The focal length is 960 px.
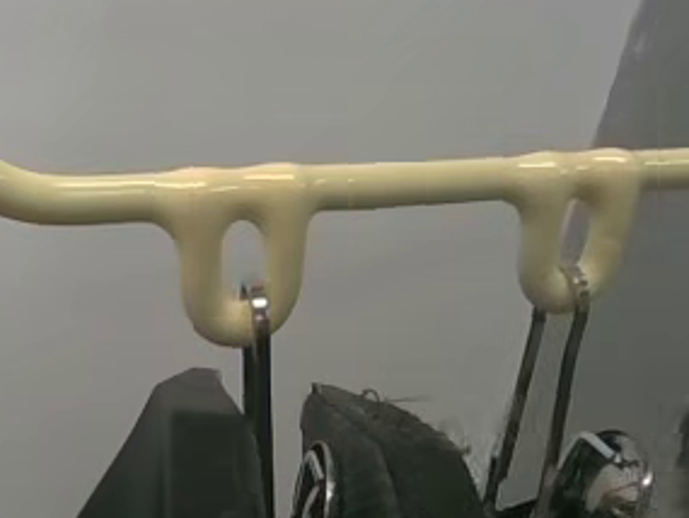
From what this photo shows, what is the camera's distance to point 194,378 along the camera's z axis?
0.097 meters

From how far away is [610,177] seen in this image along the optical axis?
155 millimetres

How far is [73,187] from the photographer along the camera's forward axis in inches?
4.60

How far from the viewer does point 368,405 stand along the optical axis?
9.5 centimetres

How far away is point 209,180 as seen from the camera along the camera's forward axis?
0.122 meters

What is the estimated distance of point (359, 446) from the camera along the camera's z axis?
85 mm

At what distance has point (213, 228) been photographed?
0.402 ft

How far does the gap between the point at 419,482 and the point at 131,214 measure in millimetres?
58

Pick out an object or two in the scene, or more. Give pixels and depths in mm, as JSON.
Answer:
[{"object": "end clip", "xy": [300, 516], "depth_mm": 89}]

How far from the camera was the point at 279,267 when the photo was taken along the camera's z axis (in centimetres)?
12.7

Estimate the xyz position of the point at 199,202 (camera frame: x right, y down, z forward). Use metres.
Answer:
(-0.018, -0.007, 0.121)

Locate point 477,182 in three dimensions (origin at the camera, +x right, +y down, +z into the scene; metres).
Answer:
(0.019, -0.011, 0.147)
